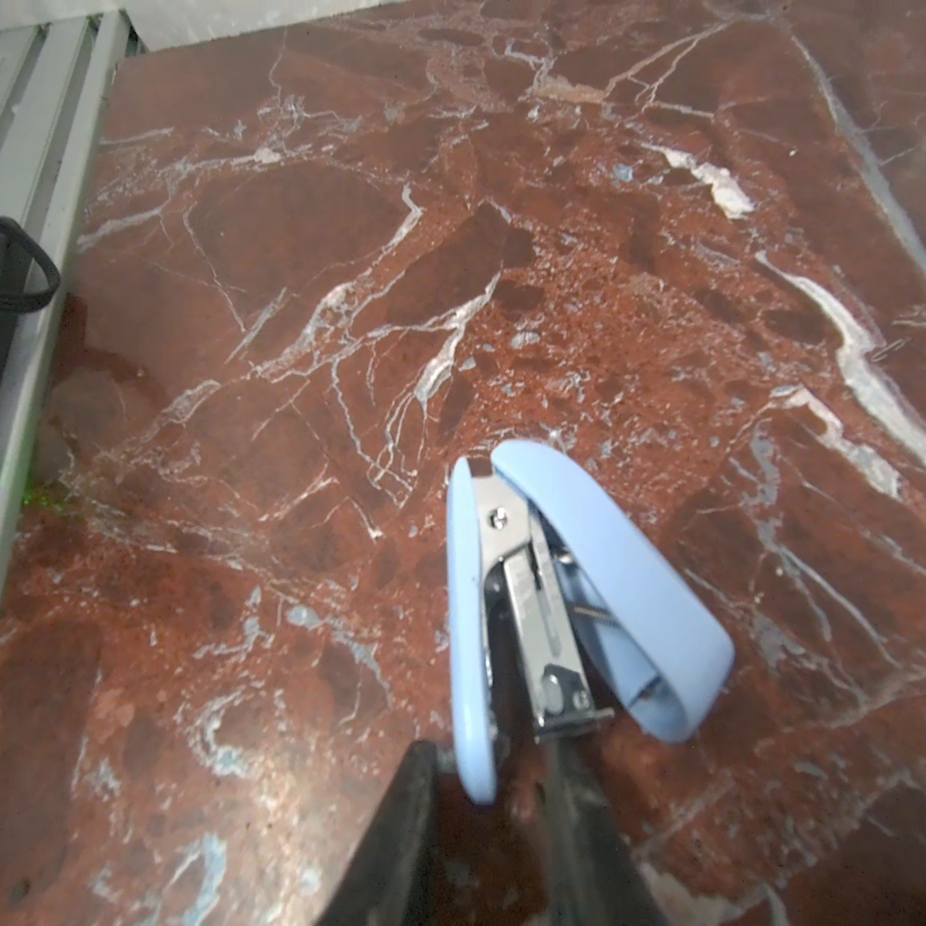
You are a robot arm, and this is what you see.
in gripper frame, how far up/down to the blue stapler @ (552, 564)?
up: 25 millimeters
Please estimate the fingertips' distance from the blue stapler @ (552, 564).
36 millimeters
